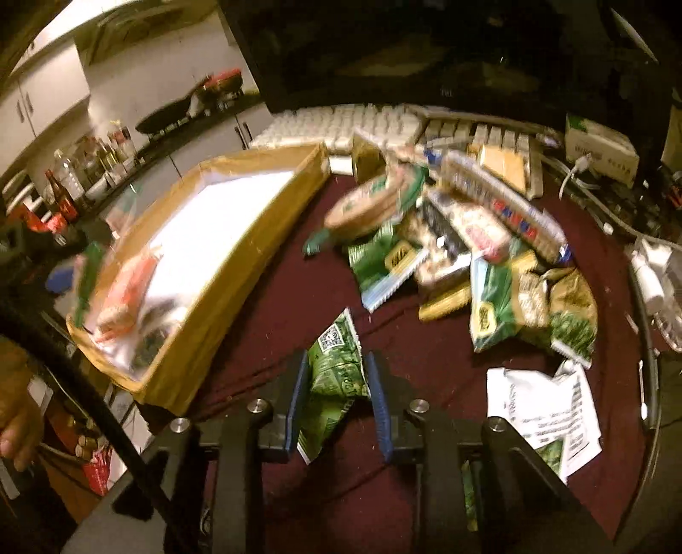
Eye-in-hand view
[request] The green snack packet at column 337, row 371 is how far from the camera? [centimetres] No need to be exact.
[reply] 11 centimetres
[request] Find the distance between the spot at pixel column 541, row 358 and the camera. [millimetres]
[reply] 108 millimetres
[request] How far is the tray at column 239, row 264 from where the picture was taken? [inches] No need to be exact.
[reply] 7 inches
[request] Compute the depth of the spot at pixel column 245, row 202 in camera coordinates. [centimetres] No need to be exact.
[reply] 28 centimetres
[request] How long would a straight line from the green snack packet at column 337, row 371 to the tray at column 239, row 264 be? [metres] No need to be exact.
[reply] 0.10 metres
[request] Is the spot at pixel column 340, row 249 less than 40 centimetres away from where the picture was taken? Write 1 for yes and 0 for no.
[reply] 1
